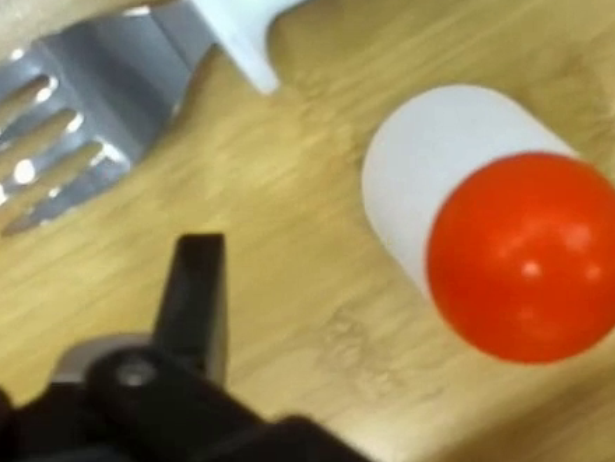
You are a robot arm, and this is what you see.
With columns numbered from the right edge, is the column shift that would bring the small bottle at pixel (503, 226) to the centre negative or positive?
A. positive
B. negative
A. positive

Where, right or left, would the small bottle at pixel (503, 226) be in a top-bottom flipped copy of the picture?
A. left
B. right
B. right

